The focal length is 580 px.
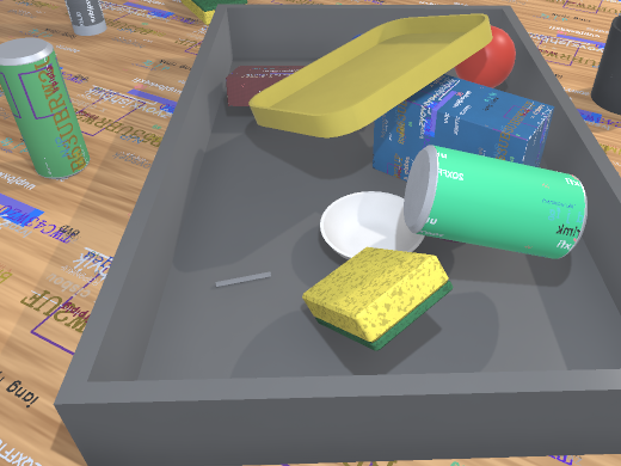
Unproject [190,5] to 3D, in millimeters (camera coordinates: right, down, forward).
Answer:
(-195, -371, 952)

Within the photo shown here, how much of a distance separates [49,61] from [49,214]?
14.4cm

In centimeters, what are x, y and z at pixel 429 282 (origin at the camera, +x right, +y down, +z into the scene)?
(7.7, 3.2, 37.5)

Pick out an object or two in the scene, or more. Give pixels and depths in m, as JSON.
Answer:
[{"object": "can", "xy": [41, 106], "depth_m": 0.567}]

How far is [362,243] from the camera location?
0.526 meters

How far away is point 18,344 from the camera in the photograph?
1.540 ft

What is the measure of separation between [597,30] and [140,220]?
0.788 metres

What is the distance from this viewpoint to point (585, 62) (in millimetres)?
796

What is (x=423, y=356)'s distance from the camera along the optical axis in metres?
0.437

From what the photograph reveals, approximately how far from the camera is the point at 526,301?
471 mm

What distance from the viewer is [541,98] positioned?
0.619 metres

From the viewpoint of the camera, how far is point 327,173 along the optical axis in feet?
2.009

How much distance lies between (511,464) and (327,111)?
1.088 feet

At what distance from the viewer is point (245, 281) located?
50.1cm
